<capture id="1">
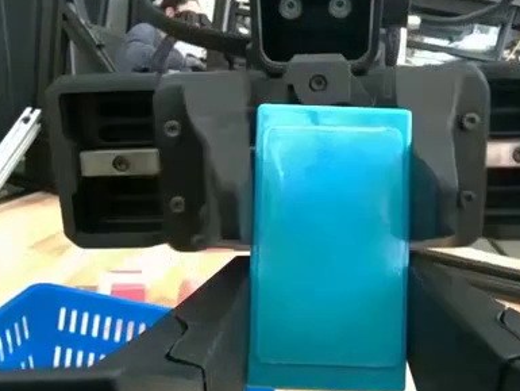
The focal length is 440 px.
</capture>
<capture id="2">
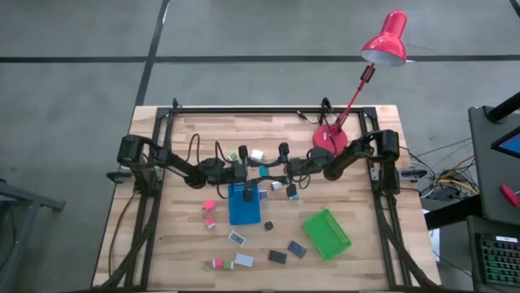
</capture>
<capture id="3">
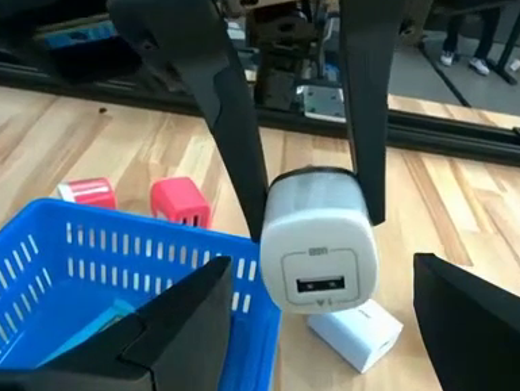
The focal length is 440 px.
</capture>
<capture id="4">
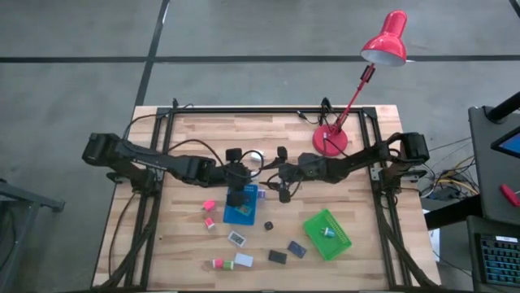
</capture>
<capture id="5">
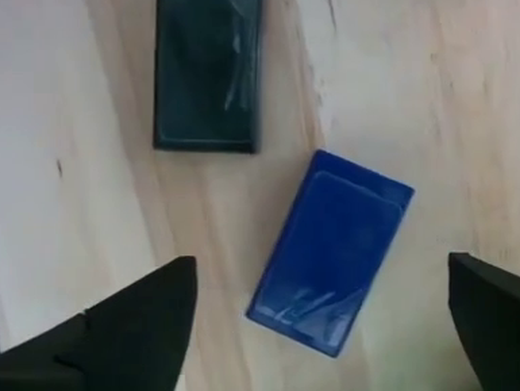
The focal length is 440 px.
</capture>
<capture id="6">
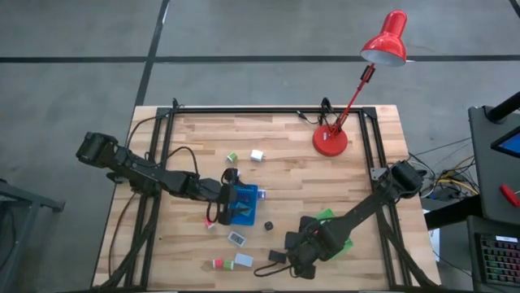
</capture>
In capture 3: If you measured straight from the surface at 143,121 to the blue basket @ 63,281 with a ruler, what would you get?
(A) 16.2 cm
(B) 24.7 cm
B
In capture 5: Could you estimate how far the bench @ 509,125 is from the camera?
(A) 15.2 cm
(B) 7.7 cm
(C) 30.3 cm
A
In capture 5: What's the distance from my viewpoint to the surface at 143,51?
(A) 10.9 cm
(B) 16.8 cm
B
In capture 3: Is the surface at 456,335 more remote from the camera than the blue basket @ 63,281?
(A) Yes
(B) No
B
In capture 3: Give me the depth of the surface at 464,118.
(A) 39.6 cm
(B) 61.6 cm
B
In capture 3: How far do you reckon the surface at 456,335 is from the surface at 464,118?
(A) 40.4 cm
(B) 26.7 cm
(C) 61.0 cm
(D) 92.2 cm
C
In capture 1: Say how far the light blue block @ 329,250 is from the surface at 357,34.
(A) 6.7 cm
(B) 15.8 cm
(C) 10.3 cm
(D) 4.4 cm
C
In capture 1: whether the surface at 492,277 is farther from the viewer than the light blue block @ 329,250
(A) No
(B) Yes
B
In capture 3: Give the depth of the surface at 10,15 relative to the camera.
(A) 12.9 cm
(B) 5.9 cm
A
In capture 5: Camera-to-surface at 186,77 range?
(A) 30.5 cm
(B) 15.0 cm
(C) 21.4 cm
B
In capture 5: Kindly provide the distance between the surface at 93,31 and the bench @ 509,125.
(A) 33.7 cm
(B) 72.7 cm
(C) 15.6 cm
C
